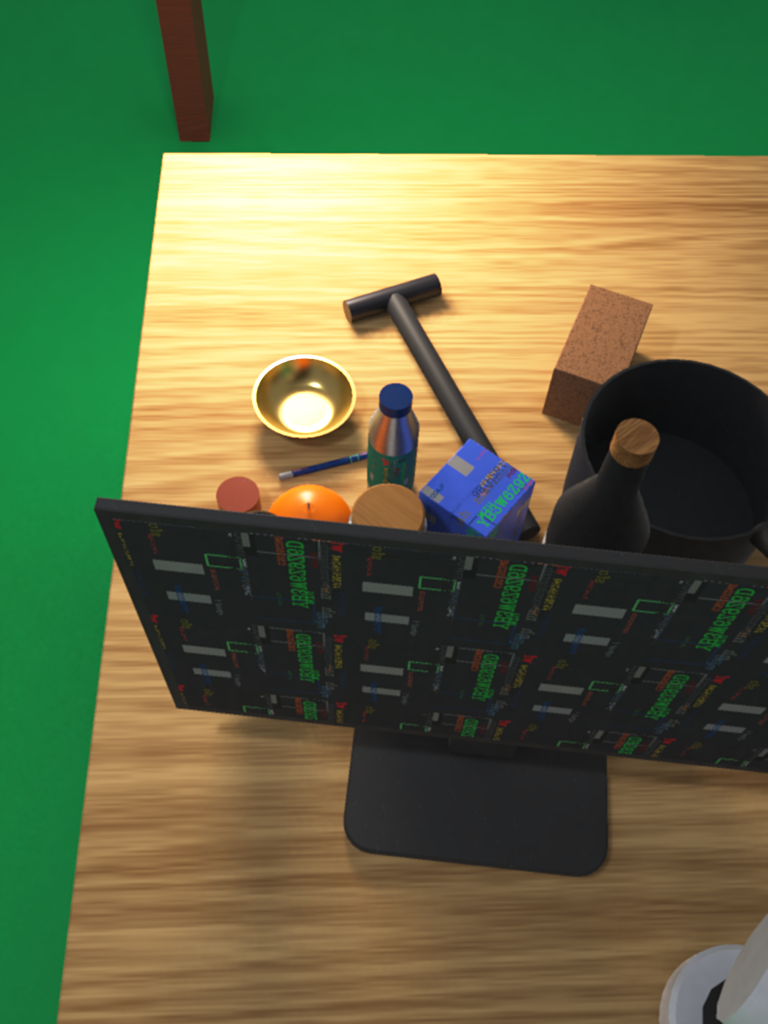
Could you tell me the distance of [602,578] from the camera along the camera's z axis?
560mm

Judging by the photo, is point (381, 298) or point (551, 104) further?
point (551, 104)

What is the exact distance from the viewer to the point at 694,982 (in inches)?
29.94

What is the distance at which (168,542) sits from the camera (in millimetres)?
576

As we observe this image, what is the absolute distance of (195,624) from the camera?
26.42 inches

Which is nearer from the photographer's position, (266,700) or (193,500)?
(266,700)

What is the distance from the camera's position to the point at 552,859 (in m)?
0.828

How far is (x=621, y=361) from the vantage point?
101.7 cm

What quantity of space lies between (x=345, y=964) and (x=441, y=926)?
81 millimetres

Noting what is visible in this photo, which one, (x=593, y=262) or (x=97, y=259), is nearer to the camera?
(x=593, y=262)

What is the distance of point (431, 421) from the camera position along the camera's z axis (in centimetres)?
106.5

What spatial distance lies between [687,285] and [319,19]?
7.158 ft

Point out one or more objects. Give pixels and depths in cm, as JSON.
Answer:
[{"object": "pot", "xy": [691, 456], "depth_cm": 104.7}, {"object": "pen", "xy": [323, 466], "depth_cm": 102.4}]

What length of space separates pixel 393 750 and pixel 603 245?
0.671 metres

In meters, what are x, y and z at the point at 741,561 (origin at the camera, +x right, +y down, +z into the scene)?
(0.332, 0.046, 0.939)

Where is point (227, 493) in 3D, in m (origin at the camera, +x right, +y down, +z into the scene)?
(-0.151, -0.018, 0.980)

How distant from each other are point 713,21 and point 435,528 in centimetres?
271.4

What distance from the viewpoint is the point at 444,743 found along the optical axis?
0.876 meters
